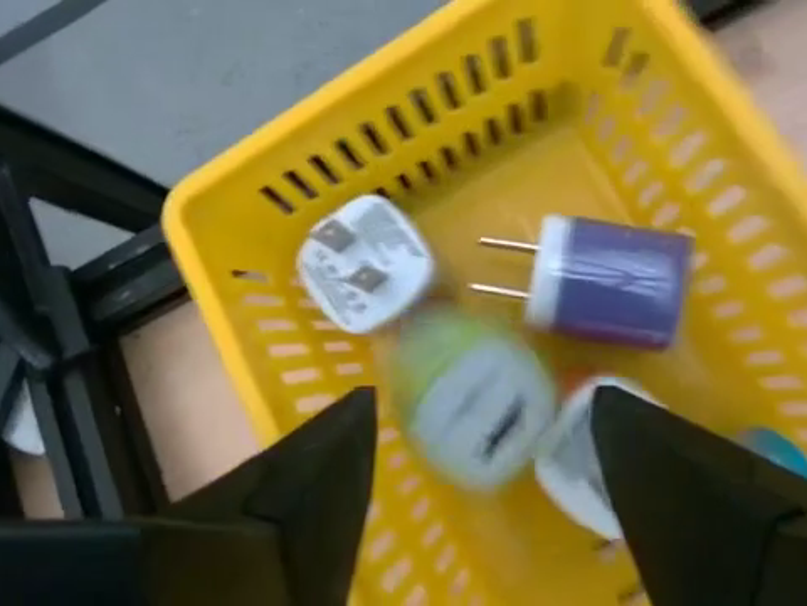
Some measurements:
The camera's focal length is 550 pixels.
(1) Distance check: which is closer to the gripper's fingertips, the white plug near <365, 266> or the green-and-white charger near <474, 404>?
Solution: The green-and-white charger.
(2) To line up with the gripper, should the purple plug near <612, 280> travel right or left across the picture?
Solution: Left.
(3) The purple plug near <612, 280> remains still. In the picture, must the green-and-white charger near <474, 404> travel down or up to get to it?
Solution: Up.
